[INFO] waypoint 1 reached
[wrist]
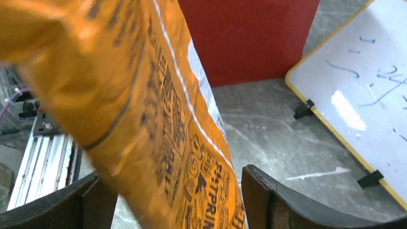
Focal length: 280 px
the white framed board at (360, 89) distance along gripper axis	10 in
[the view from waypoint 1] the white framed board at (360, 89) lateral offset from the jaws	10 in right
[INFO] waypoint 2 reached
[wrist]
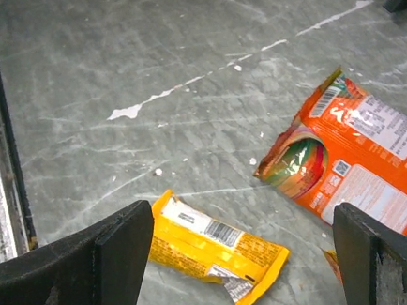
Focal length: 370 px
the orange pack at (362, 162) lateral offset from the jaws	4 in right
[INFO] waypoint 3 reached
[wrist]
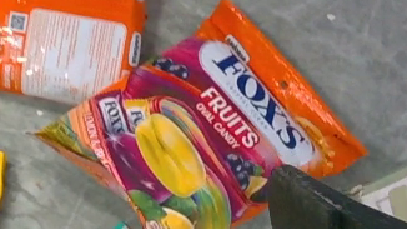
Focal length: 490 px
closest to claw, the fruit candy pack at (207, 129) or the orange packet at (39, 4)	The fruit candy pack
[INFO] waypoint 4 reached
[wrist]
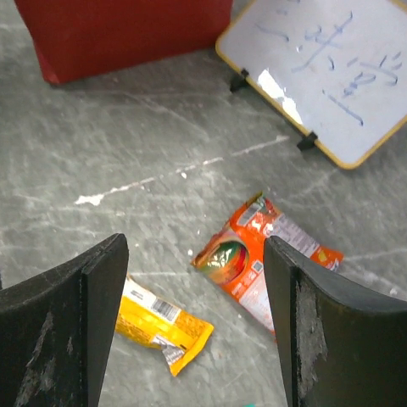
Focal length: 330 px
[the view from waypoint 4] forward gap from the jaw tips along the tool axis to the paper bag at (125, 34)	16 in
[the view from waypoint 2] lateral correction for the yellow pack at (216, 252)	Left
